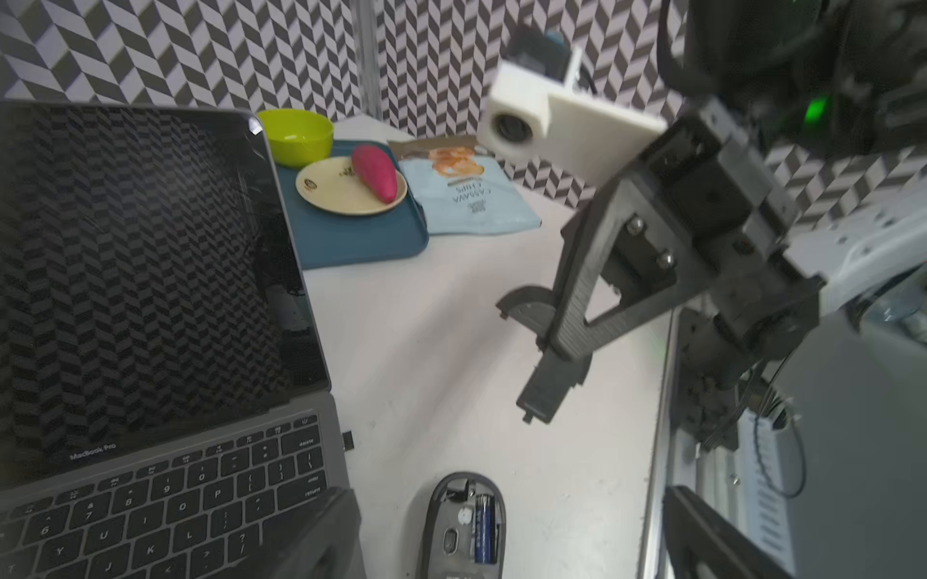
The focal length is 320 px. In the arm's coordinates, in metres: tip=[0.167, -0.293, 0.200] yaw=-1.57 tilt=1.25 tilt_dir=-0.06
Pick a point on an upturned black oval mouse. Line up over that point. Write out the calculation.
Upturned black oval mouse: at (463, 526)
Going straight down, the gripper lands at: (431, 575)
Error right in the image ~ 0.020 m
Error up in the image ~ 0.026 m
Image right, in the arm's axes = (cos(yaw), sin(yaw)) = (cos(-1.57), sin(-1.57)) = (0.001, -1.000)
Image up, in the arm's axes = (-sin(yaw), cos(yaw)) = (1.000, 0.001)
Move = error right * image right + error up * image up = 0.020 * (0.001, -1.000) + 0.026 * (1.000, 0.001) = (0.026, -0.020) m
Target = tip + move = (0.167, -0.293) + (0.026, -0.020) = (0.193, -0.313) m
Length of the move = sqrt(0.026**2 + (-0.020)**2) = 0.033 m
Already lined up (within 0.02 m)? 0.033 >= 0.02, so no
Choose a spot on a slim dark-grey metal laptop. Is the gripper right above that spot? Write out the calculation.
Slim dark-grey metal laptop: at (150, 502)
Going straight down, the gripper lands at: (431, 575)
Error right in the image ~ -0.193 m
Error up in the image ~ 0.033 m
Image right, in the arm's axes = (cos(yaw), sin(yaw)) = (cos(-1.57), sin(-1.57)) = (0.001, -1.000)
Image up, in the arm's axes = (-sin(yaw), cos(yaw)) = (1.000, 0.001)
Move = error right * image right + error up * image up = -0.193 * (0.001, -1.000) + 0.033 * (1.000, 0.001) = (0.033, 0.193) m
Target = tip + move = (0.167, -0.293) + (0.033, 0.193) = (0.200, -0.100) m
Length of the move = sqrt(0.033**2 + 0.193**2) = 0.196 m
Lined up (within 0.02 m)? 0.196 >= 0.02, so no
